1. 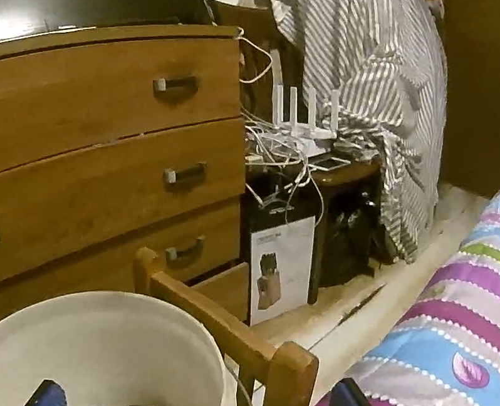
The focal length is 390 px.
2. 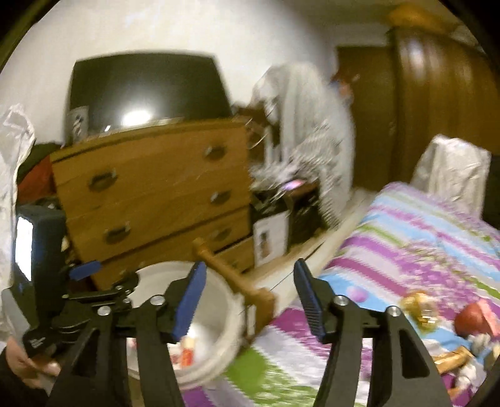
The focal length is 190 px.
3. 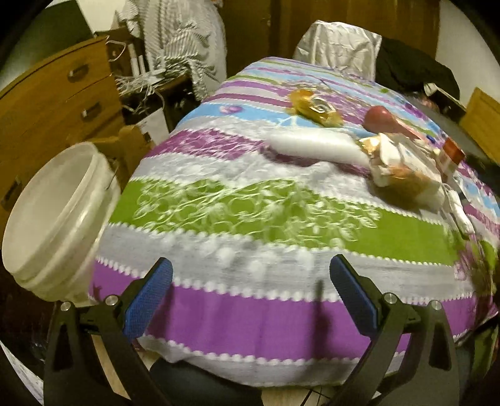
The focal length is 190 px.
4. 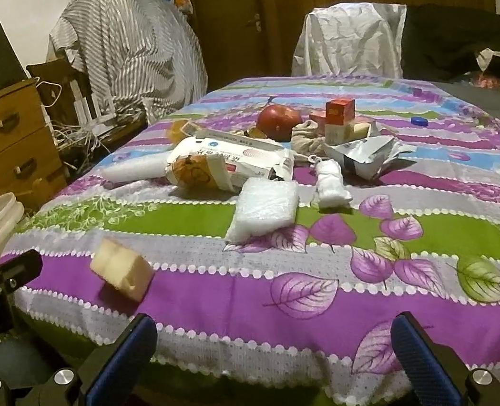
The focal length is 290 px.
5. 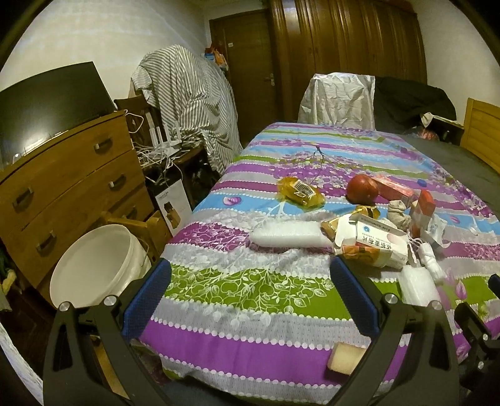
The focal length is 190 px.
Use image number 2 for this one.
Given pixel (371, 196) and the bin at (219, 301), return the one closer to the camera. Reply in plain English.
the bin at (219, 301)
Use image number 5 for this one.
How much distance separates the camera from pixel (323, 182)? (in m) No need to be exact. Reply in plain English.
Close to 0.49 meters.
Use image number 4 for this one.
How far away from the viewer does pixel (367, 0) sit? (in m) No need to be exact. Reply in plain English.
Roughly 1.70 meters from the viewpoint.
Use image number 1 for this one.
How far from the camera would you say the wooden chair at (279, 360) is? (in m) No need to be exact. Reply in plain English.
Close to 0.29 meters.
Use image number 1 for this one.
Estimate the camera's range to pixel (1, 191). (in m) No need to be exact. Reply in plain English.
Looks like 0.53 meters.
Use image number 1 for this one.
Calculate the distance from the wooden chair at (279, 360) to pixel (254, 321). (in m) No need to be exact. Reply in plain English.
My estimate is 0.84 meters.
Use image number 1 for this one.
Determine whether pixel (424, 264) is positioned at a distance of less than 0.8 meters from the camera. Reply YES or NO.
NO.
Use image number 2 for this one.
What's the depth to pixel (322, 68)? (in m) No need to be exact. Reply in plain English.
Maybe 1.82 meters.
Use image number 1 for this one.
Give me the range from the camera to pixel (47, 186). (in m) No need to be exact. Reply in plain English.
Around 0.60 meters.
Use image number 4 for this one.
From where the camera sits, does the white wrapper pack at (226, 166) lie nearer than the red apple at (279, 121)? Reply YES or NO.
YES.
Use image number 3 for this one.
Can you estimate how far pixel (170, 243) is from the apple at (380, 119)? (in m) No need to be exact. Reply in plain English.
Just about 0.41 meters.
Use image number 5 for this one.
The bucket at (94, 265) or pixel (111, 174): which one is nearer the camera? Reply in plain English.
The bucket at (94, 265) sits closer.
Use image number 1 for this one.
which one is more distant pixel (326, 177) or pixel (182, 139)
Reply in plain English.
Pixel (326, 177) lies farther out.
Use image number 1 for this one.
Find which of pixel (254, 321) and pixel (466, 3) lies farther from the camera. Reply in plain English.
Looks like pixel (466, 3).
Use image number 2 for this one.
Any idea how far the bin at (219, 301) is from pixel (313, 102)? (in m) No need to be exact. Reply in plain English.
Around 1.39 meters, point to point.
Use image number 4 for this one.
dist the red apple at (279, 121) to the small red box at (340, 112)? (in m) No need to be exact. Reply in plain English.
Straight line: 0.16 meters.
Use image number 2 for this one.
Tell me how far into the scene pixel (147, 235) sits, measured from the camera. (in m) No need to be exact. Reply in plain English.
I'd say 0.63 meters.
